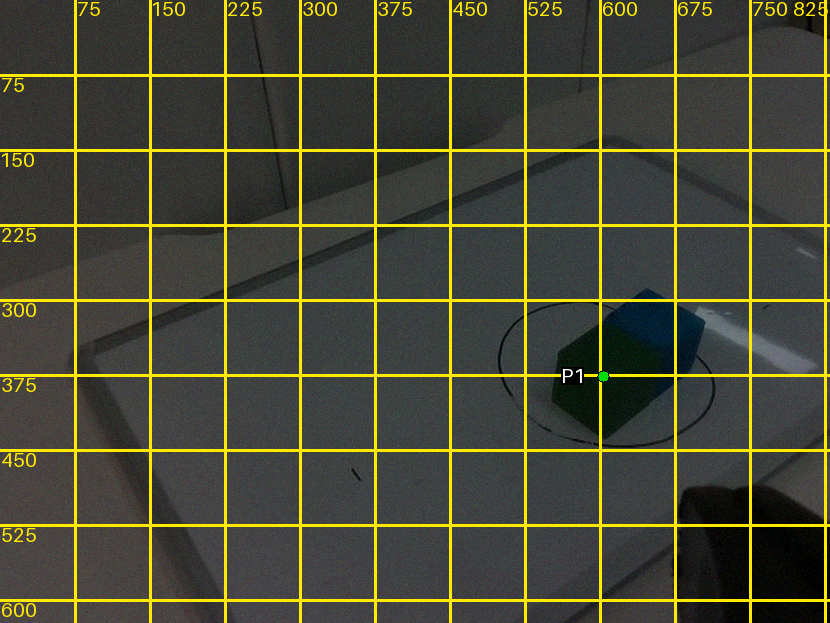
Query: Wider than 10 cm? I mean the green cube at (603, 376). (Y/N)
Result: N
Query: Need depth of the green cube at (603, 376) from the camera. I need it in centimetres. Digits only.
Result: 50.0
